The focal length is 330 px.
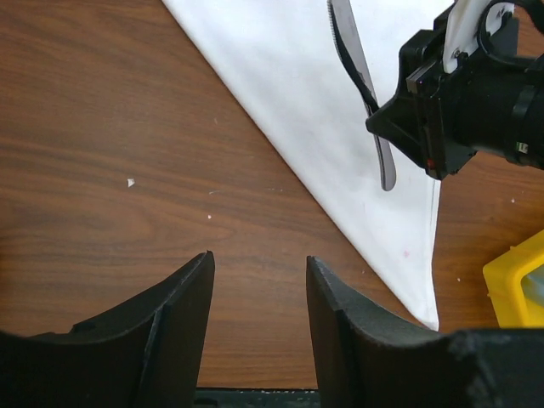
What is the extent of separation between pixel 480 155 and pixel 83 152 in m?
0.488

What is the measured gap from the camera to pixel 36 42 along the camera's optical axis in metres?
0.307

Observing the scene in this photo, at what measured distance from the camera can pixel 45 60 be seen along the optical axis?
310mm

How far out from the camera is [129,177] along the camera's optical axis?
1.106ft

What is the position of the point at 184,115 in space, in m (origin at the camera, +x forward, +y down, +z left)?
(0.346, -0.096, 0.098)

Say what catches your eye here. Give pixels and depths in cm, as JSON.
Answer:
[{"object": "knife", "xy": [355, 55], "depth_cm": 26.8}, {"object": "napkin", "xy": [306, 102], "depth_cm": 37.7}]

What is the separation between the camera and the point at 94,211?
1.086 feet

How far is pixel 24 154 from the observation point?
31.1 cm

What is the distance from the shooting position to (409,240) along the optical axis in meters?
0.429

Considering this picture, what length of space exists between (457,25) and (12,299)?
0.423m

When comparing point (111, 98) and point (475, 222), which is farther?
point (475, 222)

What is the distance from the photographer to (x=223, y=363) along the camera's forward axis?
0.379 meters

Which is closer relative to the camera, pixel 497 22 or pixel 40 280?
pixel 497 22

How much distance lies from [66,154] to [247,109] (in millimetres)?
186

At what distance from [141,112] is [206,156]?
7.8 cm

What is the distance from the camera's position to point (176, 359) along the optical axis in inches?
3.64

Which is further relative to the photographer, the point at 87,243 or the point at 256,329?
the point at 256,329

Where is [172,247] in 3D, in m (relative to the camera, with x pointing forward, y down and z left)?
(0.354, 0.044, 0.113)
